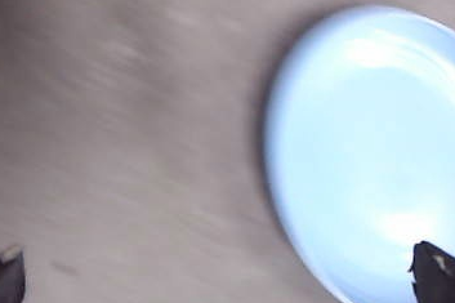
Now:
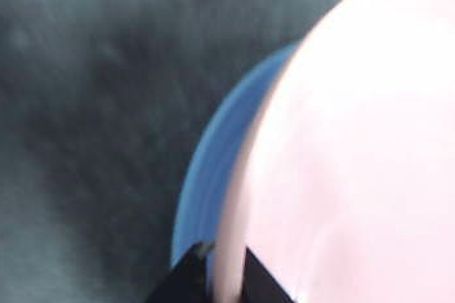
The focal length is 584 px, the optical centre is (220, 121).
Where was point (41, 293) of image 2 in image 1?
[196, 162]
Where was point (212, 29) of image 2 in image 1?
[294, 7]
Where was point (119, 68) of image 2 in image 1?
[236, 33]
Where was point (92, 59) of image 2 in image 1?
[220, 28]
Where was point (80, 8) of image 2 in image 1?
out of view
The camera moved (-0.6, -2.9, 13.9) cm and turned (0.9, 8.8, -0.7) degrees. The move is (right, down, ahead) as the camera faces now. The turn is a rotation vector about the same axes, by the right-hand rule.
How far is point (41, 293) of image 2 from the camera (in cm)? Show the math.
Match in image 1: (196, 162)
Lens distortion: small
Without the rotation = (196, 162) rotated by (-0.9, -8.8, 0.7) degrees = (104, 171)
Shift in y = 171 − 293 = -122 px
Pixels from centre = 171 − 121 = 50 px
Depth = (focal length × move down − pixels from centre × move ahead) / shift = (584 × (-2.9) − 50 × 13.9) / (-122) = (-1693.6 − 695) / (-122) = -2388.6 / (-122) = 19.6 cm
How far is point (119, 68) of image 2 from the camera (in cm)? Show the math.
Match in image 1: (236, 33)
Lens distortion: small
Without the rotation = (236, 33) rotated by (-0.9, -8.8, 0.7) degrees = (147, 41)
Shift in x = 147 − 119 = 28 px
Pixels from centre = 147 − 220 = -73 px
Depth = (focal length × move right − pixels from centre × move ahead) / shift = (584 × (-0.6) − (-73) × 13.9) / 28 = (-350.4 − (-1014.7)) / 28 = 664.3 / 28 = 23.7 cm
